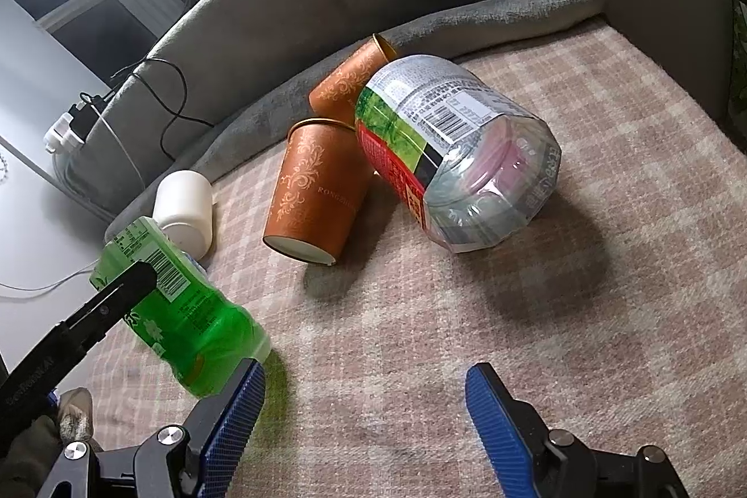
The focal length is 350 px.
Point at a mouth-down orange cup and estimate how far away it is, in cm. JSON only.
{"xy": [324, 179], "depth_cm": 21.3}
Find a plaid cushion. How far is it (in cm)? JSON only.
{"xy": [649, 310], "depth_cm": 12.2}
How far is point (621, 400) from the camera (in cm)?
11.4
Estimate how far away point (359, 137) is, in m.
0.20
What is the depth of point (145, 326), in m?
0.17
